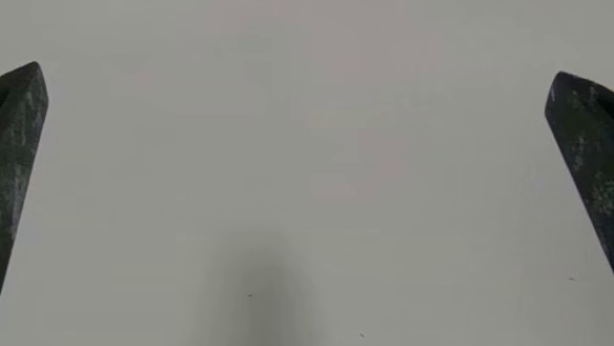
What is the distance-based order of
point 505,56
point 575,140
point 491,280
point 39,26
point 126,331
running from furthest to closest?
point 505,56, point 39,26, point 491,280, point 126,331, point 575,140

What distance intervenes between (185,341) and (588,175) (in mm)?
117

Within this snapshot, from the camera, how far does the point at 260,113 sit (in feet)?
0.815

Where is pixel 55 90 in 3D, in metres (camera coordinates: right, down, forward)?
(-0.093, -0.030, 0.242)

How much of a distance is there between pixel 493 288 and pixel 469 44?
0.117 meters

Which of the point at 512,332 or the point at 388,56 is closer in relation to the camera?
the point at 512,332

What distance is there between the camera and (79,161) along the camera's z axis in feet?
0.731

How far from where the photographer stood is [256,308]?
0.198 m

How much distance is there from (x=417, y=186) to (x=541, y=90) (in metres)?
0.078

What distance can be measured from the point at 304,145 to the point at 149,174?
55 mm

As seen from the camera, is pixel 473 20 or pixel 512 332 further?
pixel 473 20

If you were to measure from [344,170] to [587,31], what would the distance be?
0.477 feet

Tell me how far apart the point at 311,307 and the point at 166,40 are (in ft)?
0.419

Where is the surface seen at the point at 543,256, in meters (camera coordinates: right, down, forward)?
(0.074, 0.025, 0.224)

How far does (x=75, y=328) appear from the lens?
186mm

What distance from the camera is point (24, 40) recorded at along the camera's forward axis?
0.258m

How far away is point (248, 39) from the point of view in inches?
10.80

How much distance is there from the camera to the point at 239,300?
0.199m

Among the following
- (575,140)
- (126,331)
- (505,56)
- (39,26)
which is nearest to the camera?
(575,140)

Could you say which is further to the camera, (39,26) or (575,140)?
(39,26)

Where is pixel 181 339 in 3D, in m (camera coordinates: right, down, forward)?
(-0.035, 0.045, 0.189)

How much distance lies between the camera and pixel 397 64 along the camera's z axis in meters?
0.276

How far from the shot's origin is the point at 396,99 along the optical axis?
0.263 meters
